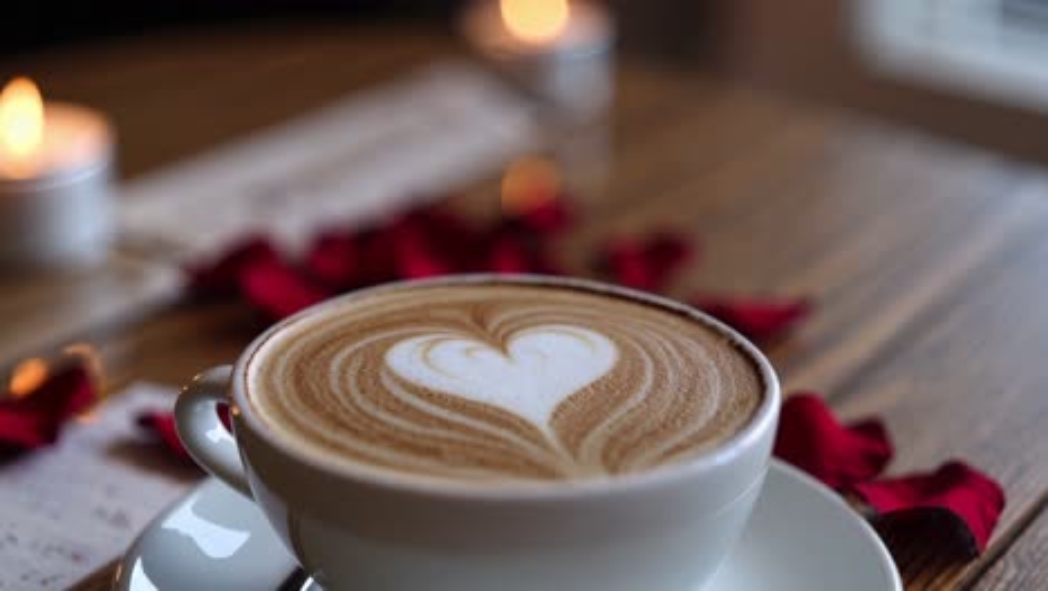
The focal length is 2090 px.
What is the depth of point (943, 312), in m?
0.550
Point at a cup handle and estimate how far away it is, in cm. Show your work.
Position in the image: (209, 428)
Endpoints: (195, 377), (249, 498)
Apparent size = sqrt((249 - 195)^2 + (498 - 377)^2) = 133 px
Physical size: about 2.6 cm
Distance from the camera = focal length * physical size / apparent size = 2090 * 2.6 / 133 = 40.9 cm
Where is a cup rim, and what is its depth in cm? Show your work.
Position in the image: (518, 484)
Endpoints: (236, 413), (778, 408)
Apparent size = sqrt((778 - 236)^2 + (413 - 408)^2) = 542 px
Physical size: about 9.4 cm
Distance from the camera = focal length * physical size / apparent size = 2090 * 9.4 / 542 = 36.2 cm
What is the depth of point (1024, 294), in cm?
56.3
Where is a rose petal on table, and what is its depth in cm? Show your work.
Position in the image: (939, 502)
Endpoints: (847, 491), (999, 511)
Apparent size = sqrt((999 - 847)^2 + (511 - 491)^2) = 153 px
Physical size: about 3.2 cm
Distance from the camera = focal length * physical size / apparent size = 2090 * 3.2 / 153 = 43.7 cm
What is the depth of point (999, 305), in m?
0.553
